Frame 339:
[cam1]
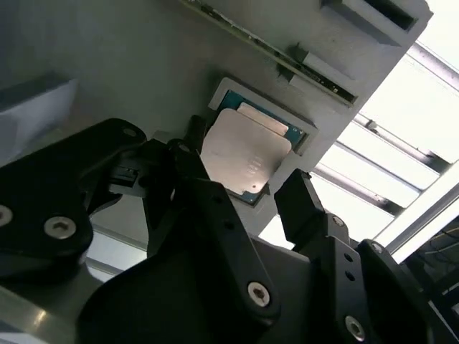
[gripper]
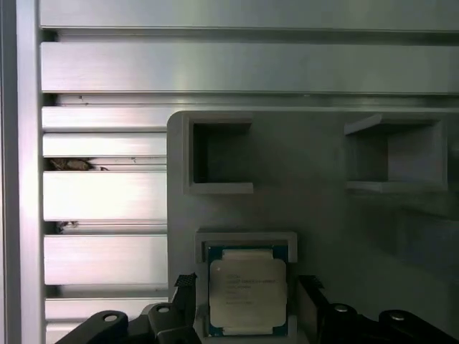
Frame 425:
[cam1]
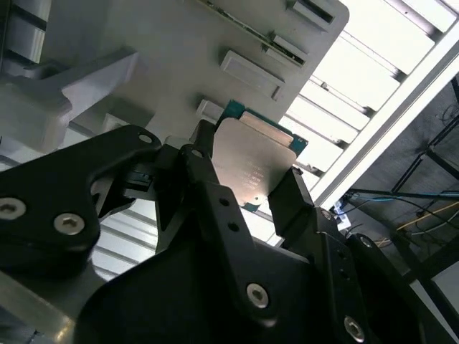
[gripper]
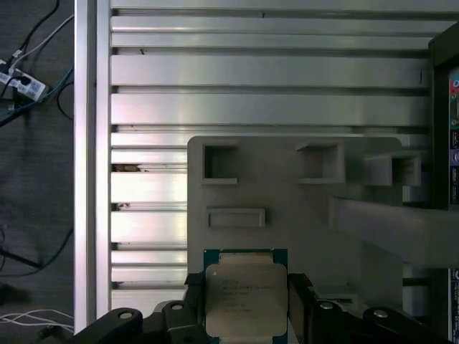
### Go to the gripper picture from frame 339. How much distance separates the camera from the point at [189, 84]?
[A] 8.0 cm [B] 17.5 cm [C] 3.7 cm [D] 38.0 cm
B

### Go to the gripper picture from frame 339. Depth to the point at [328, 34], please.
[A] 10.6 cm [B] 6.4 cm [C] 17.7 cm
C

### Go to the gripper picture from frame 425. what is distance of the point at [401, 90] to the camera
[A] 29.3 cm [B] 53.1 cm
A

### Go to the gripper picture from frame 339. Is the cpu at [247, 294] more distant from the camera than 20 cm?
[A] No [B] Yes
A

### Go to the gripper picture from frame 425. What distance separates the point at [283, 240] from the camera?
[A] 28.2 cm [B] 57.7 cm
A

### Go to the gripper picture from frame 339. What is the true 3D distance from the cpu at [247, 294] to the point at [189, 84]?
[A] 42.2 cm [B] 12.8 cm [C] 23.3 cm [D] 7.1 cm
B

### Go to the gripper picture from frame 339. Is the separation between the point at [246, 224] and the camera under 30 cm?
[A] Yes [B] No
A

